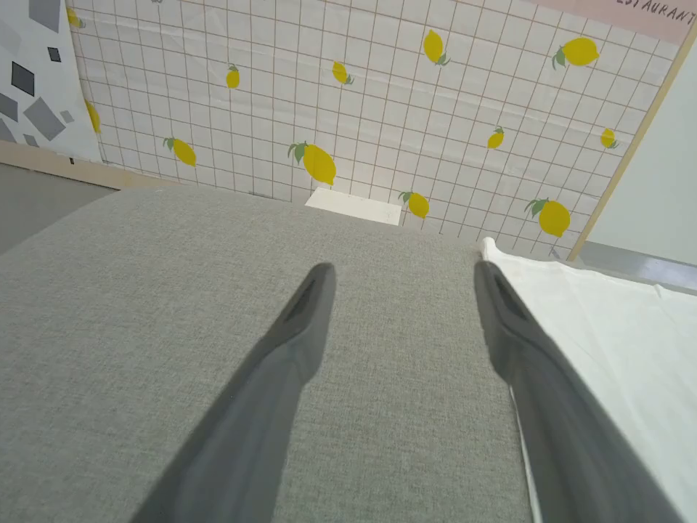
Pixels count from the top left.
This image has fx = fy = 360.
The distance between the camera and the spot at x=545, y=232 comes out to 86.3cm.
As far as I can tell, the spot at x=9, y=455 is 17.0cm from the camera.
The spot at x=217, y=293 has a depth from the camera of 26.7cm.
Of the spot at x=400, y=460 and the spot at x=47, y=237, the one nearer the lens is the spot at x=400, y=460.
